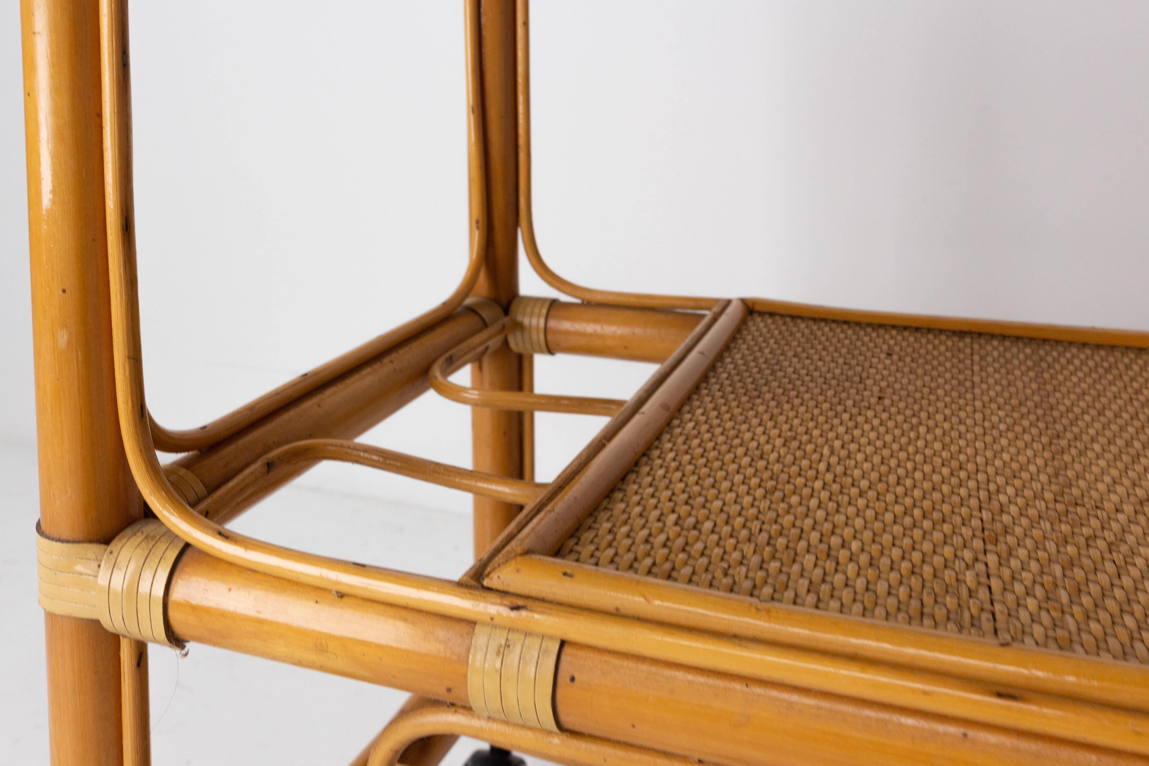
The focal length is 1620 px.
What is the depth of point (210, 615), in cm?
63.1
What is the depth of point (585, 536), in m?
0.619
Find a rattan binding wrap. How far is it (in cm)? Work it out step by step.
Pixel: (138, 581)
Endpoints: (131, 638), (147, 519)
Size in pixels = sqrt((147 - 131)^2 + (638 - 519)^2) = 120 px
Real size ≈ 4.7 cm
Distance from the camera = focal length * real size / size in pixels = 1620 * 4.7 / 120 = 63.5 cm
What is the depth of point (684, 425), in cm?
72.4
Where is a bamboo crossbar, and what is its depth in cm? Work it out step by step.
Pixel: (357, 456)
Endpoints: (195, 508), (544, 487)
Size in pixels = sqrt((544 - 195)^2 + (508 - 487)^2) = 350 px
Real size ≈ 15.3 cm
Distance from the camera = focal length * real size / size in pixels = 1620 * 15.3 / 350 = 70.8 cm
